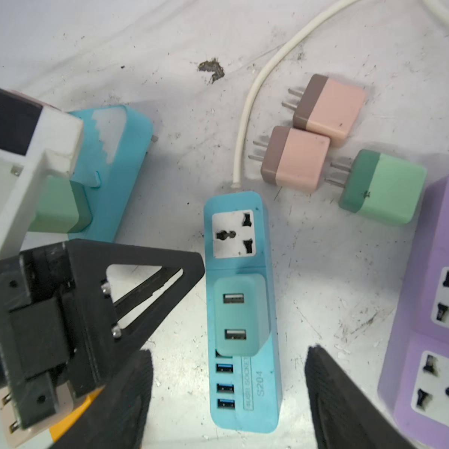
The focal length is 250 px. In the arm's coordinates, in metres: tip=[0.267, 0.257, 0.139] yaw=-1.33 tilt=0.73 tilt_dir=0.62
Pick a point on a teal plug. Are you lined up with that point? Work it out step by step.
Teal plug: pixel (239, 292)
Spot straight below the gripper: (250, 333)
Error right in the image ≈ -0.006 m
Error up in the image ≈ 0.020 m
Image right, in the arm's axes = (cos(yaw), sin(yaw)) = (cos(-1.33), sin(-1.33)) = (0.238, -0.971)
Image up, in the arm's axes = (-sin(yaw), cos(yaw)) = (0.971, 0.238)
Move = error right × image right + error up × image up = -0.006 × (0.238, -0.971) + 0.020 × (0.971, 0.238) = (0.018, 0.011) m
New position = tip + move = (0.267, 0.257) + (0.018, 0.011) = (0.285, 0.268) m
Length of the move = √(0.018² + 0.011²) = 0.021 m
Lined up (within 0.02 m)? 0.021 ≥ 0.02, so no
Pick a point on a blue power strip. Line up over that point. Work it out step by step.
Blue power strip: pixel (246, 395)
Spot straight below the gripper: (250, 333)
Error right in the image ≈ -0.015 m
Error up in the image ≈ -0.049 m
Image right, in the arm's axes = (cos(yaw), sin(yaw)) = (cos(-1.33), sin(-1.33)) = (0.238, -0.971)
Image up, in the arm's axes = (-sin(yaw), cos(yaw)) = (0.971, 0.238)
Move = error right × image right + error up × image up = -0.015 × (0.238, -0.971) + (-0.049) × (0.971, 0.238) = (-0.051, 0.003) m
New position = tip + move = (0.267, 0.257) + (-0.051, 0.003) = (0.216, 0.260) m
Length of the move = √((-0.051)² + 0.003²) = 0.051 m
Lined up to begin with (within 0.02 m)? 0.051 ≥ 0.02, so no
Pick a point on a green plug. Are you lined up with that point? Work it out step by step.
Green plug: pixel (386, 181)
Spot straight below the gripper: (250, 333)
Error right in the image ≈ 0.088 m
Error up in the image ≈ 0.089 m
Image right, in the arm's axes = (cos(yaw), sin(yaw)) = (cos(-1.33), sin(-1.33)) = (0.238, -0.971)
Image up, in the arm's axes = (-sin(yaw), cos(yaw)) = (0.971, 0.238)
Move = error right × image right + error up × image up = 0.088 × (0.238, -0.971) + 0.089 × (0.971, 0.238) = (0.107, -0.064) m
New position = tip + move = (0.267, 0.257) + (0.107, -0.064) = (0.374, 0.193) m
Length of the move = √(0.107² + (-0.064)²) = 0.125 m
Lined up (within 0.02 m)? 0.125 ≥ 0.02, so no
